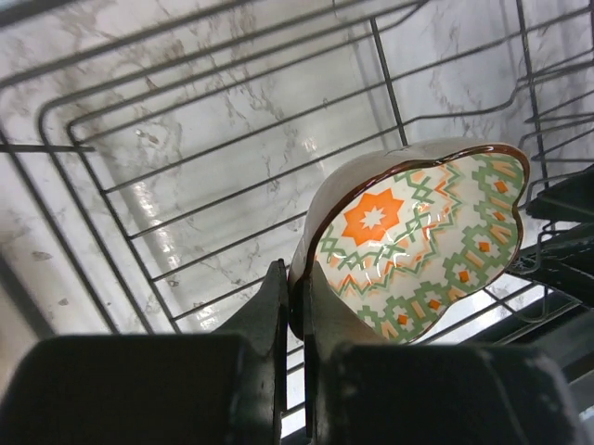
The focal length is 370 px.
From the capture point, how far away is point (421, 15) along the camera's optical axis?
257 millimetres

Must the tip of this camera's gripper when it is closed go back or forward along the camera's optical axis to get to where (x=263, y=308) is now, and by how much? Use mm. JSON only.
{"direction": "back", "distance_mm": 55}

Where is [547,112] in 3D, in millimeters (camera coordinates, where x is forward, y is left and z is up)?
(299, -204, 93)

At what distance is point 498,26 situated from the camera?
27.3 centimetres

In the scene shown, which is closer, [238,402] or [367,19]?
[238,402]

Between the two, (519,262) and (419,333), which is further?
(519,262)

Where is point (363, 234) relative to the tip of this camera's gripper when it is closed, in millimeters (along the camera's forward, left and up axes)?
(13, -29, 14)

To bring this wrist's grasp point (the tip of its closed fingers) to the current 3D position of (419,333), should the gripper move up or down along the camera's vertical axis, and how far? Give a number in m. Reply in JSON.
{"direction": "down", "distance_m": 0.030}

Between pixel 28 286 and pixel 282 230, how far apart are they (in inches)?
6.66

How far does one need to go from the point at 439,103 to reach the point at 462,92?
0.02 m

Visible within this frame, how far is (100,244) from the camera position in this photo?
0.777 feet

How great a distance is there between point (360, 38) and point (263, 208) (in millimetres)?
136

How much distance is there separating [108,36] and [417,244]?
0.21 m

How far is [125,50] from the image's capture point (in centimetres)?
21.7

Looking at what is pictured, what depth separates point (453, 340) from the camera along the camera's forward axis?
326mm

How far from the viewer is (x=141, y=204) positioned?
23.8 cm

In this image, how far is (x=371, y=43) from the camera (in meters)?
0.25

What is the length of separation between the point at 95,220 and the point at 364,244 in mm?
176

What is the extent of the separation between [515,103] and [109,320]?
34.8 cm

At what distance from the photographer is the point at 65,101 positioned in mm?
215

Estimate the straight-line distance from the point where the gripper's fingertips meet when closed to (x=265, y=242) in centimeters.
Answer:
11.8

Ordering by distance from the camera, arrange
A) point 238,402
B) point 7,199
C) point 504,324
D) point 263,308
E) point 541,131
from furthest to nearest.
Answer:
point 504,324
point 541,131
point 7,199
point 263,308
point 238,402

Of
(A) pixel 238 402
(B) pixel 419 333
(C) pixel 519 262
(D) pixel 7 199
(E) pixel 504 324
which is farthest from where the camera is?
(E) pixel 504 324

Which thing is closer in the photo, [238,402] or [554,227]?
[238,402]

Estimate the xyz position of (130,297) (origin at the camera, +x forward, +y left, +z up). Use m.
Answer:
(0.249, 0.118, -0.050)

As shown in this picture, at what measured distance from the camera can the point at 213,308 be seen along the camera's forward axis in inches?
10.43

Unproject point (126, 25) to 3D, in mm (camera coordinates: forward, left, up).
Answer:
(215, 105, 119)
